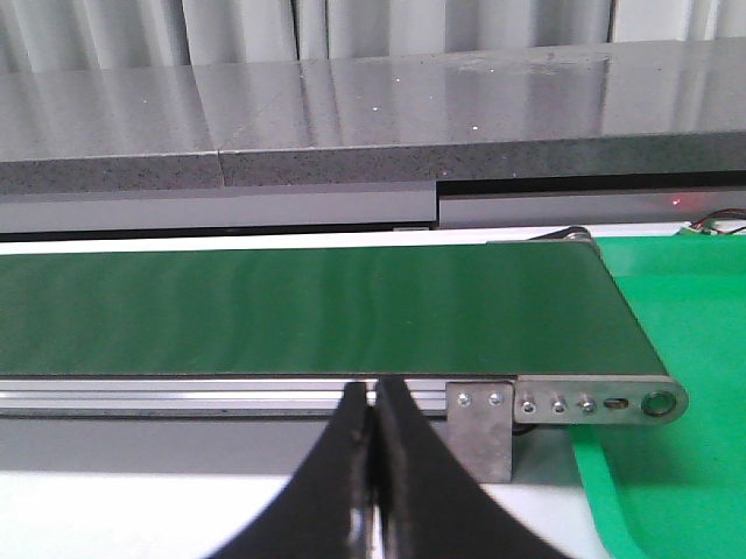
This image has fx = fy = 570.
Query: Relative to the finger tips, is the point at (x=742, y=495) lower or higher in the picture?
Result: lower
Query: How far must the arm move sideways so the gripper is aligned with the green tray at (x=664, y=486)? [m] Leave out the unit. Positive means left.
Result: -0.152
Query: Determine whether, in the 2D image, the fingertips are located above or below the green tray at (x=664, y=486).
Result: above
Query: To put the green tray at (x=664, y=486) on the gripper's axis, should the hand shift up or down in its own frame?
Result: down
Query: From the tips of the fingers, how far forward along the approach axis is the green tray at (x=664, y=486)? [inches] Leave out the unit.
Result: 5.8
